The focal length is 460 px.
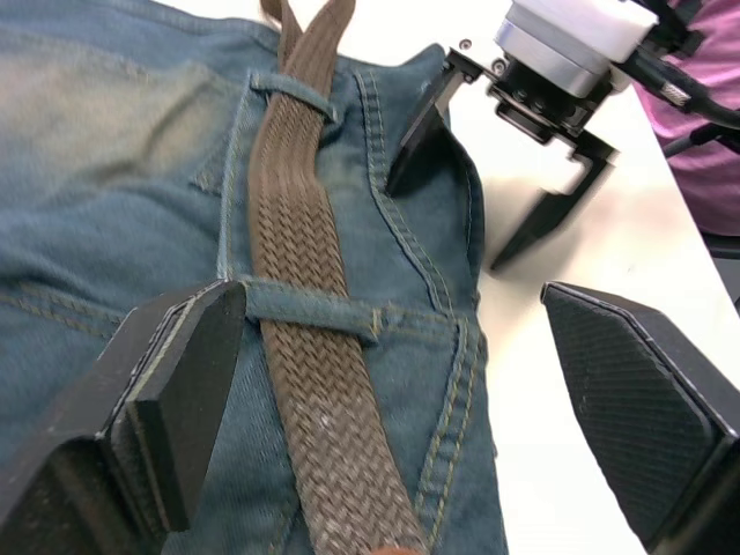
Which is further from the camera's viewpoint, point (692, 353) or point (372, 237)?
point (372, 237)

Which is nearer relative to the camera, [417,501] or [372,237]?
[417,501]

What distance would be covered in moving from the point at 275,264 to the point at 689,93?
6.58 inches

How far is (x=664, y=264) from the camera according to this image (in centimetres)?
28.8

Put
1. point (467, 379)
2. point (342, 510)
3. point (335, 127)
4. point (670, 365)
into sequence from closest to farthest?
point (670, 365)
point (342, 510)
point (467, 379)
point (335, 127)

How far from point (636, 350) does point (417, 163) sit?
0.199 m

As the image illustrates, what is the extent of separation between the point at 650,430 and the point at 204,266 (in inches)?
6.79

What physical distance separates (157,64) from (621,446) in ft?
1.088

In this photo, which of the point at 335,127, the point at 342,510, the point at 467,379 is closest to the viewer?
the point at 342,510

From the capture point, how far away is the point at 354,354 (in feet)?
0.610

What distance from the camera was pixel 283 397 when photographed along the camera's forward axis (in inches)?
6.33

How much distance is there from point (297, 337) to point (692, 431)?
0.137 metres

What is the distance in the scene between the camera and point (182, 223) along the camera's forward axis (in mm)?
202

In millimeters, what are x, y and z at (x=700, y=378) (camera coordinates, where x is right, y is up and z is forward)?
(46, -14, 63)

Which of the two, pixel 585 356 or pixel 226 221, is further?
pixel 226 221

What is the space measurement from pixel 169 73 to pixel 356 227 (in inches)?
6.87

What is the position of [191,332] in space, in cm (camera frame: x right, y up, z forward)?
(-2.7, -0.9, 7.0)

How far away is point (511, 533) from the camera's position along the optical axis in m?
0.176

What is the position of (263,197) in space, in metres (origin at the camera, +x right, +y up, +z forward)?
(-0.050, 0.037, 0.213)

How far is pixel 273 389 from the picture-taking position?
166 millimetres

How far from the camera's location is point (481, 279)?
0.842 feet

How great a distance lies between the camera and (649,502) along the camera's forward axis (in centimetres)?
6.8

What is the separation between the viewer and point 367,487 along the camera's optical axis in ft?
0.492
